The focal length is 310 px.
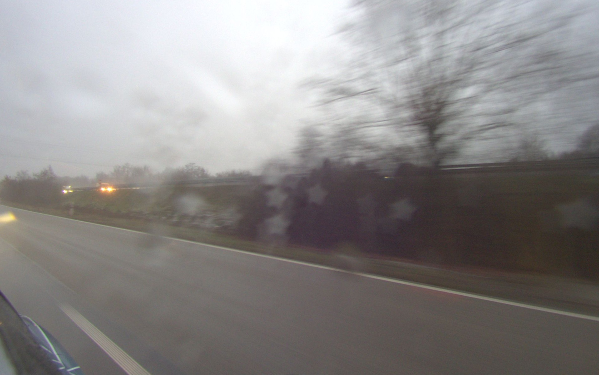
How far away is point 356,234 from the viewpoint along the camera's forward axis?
40.1 ft

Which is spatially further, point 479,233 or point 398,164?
point 398,164

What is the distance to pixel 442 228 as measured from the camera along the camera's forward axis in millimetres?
9241

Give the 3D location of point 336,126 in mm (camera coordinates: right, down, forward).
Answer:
(2126, -2944, 15732)

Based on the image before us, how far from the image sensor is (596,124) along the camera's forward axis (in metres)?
8.07

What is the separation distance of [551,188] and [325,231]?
6850 mm

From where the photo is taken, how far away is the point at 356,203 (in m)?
11.1

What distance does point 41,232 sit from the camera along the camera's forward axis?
1300cm

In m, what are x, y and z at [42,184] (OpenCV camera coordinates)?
(-51.58, -0.47, 63.75)

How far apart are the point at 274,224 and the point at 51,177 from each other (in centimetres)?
8692

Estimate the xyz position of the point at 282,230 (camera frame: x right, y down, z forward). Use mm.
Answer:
(-549, 1917, 13877)

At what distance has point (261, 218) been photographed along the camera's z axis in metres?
14.2

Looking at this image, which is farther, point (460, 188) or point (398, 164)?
point (398, 164)

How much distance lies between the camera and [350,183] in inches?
449

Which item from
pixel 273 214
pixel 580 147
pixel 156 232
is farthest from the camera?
pixel 273 214

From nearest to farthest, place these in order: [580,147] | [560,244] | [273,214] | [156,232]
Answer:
[560,244] → [580,147] → [156,232] → [273,214]

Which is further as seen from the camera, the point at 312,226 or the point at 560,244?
the point at 312,226

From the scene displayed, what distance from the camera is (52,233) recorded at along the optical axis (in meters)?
12.4

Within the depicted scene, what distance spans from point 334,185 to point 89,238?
28.7 feet

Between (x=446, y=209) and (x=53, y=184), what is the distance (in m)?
77.2

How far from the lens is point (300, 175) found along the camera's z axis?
45.9 ft

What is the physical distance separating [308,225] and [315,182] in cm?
172

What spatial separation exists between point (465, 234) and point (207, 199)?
24.1m
